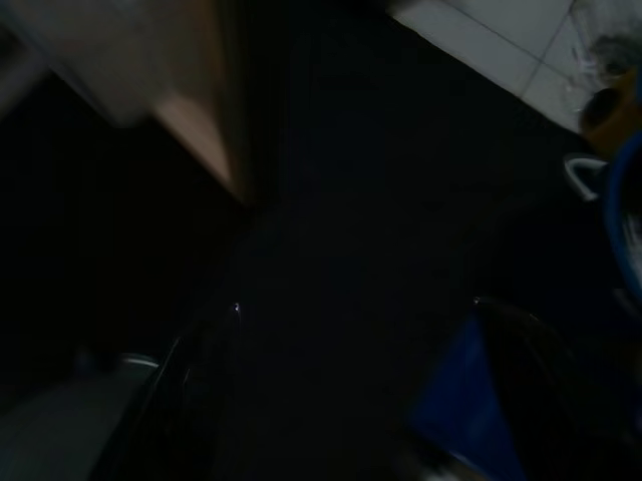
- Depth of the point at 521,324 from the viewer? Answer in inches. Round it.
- 3 inches
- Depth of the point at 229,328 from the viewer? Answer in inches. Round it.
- 4 inches
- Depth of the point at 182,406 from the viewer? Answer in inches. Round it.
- 3 inches
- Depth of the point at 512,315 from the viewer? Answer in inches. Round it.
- 4 inches
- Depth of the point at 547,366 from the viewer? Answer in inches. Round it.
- 3 inches
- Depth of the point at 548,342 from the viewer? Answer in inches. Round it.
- 3 inches
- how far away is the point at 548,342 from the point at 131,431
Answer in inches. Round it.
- 3 inches
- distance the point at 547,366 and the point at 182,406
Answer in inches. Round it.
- 3 inches
